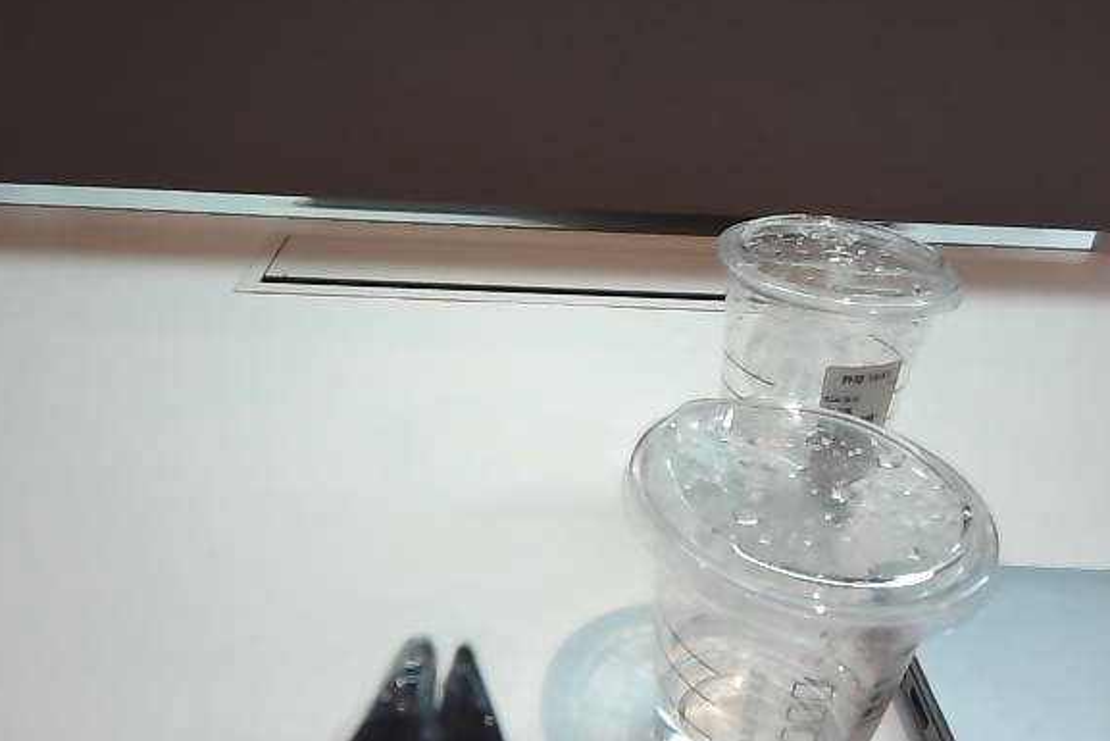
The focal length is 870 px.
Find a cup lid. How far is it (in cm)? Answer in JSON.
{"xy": [812, 260], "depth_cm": 35.8}
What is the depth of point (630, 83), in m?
0.675
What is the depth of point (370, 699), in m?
0.300
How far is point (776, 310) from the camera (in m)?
0.348
